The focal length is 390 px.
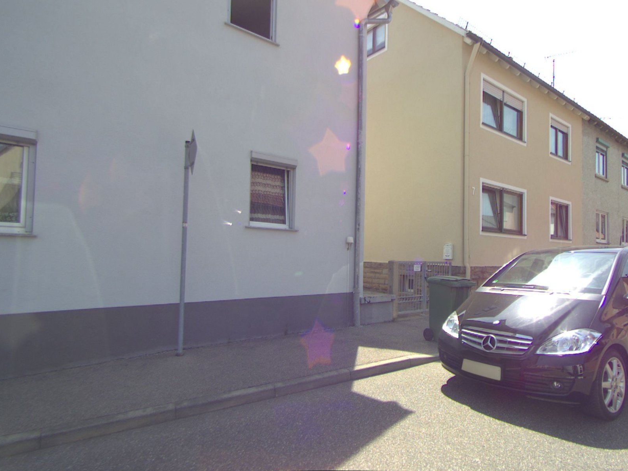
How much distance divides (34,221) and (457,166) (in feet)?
28.7

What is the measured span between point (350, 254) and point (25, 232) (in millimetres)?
4921

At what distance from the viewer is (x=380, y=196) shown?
11.9 m

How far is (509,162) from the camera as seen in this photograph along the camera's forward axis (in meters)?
11.4

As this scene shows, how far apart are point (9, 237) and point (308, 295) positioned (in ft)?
13.7

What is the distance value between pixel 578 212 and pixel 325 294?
41.8 ft

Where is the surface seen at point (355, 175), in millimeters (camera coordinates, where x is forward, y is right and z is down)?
(7527, 802, -1133)

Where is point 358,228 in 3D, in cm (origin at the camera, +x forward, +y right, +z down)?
(765, 89, -13)

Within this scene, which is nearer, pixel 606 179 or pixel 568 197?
pixel 568 197

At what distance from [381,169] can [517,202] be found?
14.5 ft

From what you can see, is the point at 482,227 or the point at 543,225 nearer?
the point at 482,227

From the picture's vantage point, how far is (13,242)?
14.9 ft

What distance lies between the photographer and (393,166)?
1157 cm

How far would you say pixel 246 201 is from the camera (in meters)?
6.21

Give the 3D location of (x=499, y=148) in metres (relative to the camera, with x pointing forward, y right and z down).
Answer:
(10.94, 5.39, -2.42)

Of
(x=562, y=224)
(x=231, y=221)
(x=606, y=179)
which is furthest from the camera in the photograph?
(x=606, y=179)

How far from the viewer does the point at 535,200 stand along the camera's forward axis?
1234 cm

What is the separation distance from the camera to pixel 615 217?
17.3 meters

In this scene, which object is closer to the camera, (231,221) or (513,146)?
(231,221)

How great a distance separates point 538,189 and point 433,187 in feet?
15.6

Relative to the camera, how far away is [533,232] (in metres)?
12.2

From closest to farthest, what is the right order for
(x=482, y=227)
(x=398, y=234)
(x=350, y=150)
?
(x=350, y=150)
(x=482, y=227)
(x=398, y=234)

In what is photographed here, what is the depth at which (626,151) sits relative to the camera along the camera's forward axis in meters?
17.9
